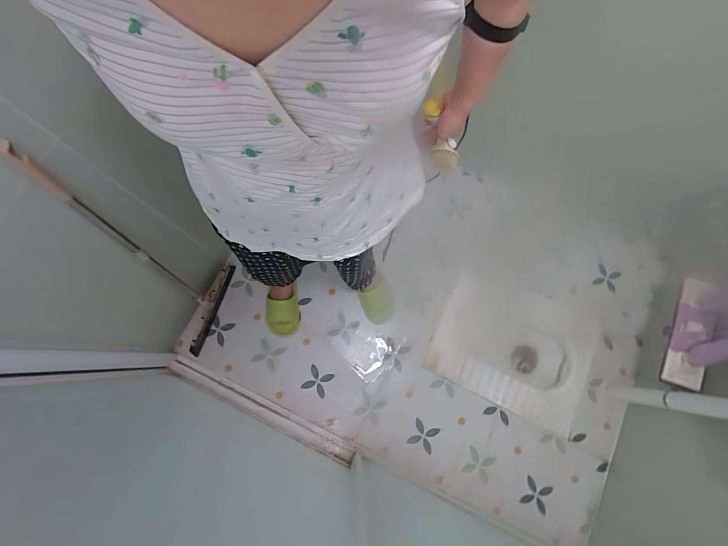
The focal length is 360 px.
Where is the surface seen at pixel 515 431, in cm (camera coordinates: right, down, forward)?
(51.1, 53.5, 123.8)

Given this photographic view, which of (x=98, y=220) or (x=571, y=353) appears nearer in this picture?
(x=98, y=220)

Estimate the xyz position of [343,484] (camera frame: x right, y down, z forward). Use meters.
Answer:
(-0.068, 0.683, 1.176)

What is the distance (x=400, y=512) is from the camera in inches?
45.11

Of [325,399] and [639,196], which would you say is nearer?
[325,399]

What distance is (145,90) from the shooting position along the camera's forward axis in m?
0.238

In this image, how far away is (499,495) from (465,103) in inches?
46.98

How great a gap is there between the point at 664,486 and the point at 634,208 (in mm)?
965

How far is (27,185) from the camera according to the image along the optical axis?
693 mm

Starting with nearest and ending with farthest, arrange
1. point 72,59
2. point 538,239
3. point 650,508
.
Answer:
point 72,59 → point 650,508 → point 538,239

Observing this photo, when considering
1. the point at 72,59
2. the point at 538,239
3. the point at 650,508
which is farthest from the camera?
the point at 538,239

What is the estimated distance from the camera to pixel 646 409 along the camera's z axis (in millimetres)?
1196

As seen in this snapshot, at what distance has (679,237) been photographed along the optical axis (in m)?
1.195

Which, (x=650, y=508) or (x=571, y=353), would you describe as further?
(x=571, y=353)

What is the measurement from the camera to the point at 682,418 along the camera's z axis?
108.9cm

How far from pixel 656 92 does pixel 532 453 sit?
55.48 inches

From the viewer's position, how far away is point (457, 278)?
1401 millimetres

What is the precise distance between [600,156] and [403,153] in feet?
4.708

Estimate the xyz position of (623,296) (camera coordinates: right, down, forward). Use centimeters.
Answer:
(97.2, 8.7, 136.7)

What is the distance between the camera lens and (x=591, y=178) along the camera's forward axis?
1530 millimetres

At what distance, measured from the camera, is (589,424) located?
4.100ft

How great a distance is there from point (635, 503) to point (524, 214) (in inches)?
40.63

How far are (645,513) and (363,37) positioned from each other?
1.429 meters
